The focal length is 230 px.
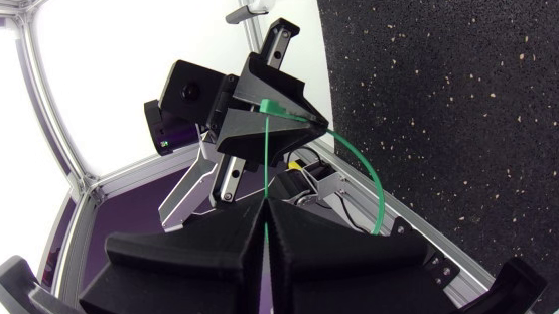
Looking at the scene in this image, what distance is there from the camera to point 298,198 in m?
0.465

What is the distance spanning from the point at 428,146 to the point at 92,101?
873 mm

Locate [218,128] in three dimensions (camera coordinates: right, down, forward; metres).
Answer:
(-0.048, -0.022, 0.174)

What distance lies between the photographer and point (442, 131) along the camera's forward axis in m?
0.242

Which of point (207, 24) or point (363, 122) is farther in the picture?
point (207, 24)

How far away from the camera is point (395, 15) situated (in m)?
0.227

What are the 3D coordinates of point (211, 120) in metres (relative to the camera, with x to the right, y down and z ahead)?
(-0.053, -0.028, 0.171)

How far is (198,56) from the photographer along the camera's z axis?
64.8 centimetres

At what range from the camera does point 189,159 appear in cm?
75.3

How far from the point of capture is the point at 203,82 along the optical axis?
0.171 meters

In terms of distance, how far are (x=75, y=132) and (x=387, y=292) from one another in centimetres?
88.6

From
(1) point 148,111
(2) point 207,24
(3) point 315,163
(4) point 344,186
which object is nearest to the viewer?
(1) point 148,111

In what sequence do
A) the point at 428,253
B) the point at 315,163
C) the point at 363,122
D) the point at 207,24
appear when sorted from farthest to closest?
the point at 207,24, the point at 315,163, the point at 363,122, the point at 428,253

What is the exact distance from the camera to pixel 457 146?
22.6 centimetres

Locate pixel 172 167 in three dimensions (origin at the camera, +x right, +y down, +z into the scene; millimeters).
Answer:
(-371, 41, 739)

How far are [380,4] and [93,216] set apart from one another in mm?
945

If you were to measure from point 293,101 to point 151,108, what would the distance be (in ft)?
0.540

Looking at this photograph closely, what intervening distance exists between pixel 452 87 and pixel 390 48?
10.6 cm

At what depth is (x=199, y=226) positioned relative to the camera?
5.9 cm

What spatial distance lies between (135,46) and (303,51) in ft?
1.666

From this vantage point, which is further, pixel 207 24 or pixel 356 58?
pixel 207 24

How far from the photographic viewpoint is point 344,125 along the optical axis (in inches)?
17.80

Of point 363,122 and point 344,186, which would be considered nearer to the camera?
point 363,122
